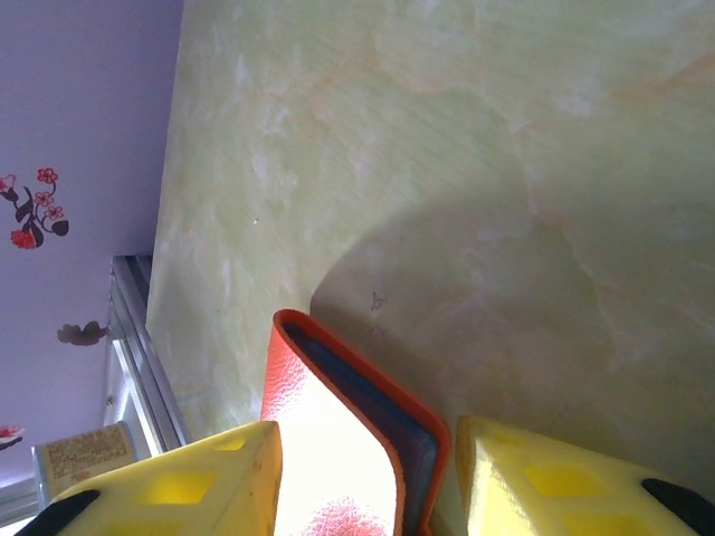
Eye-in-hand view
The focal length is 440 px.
depth from camera for the point at (305, 275) -> About 14.8 centimeters.
depth from camera for the point at (148, 18) -> About 27.8 centimeters.
depth from camera for the point at (475, 347) -> About 9.8 centimeters.
depth from camera for the point at (496, 467) -> About 6.9 centimeters.
depth from camera for the point at (30, 337) -> About 37.7 centimeters.
depth from camera for the point at (373, 21) -> About 11.3 centimeters.
How far does the point at (278, 41) lie from the point of view of this shot? -> About 14.9 centimeters.
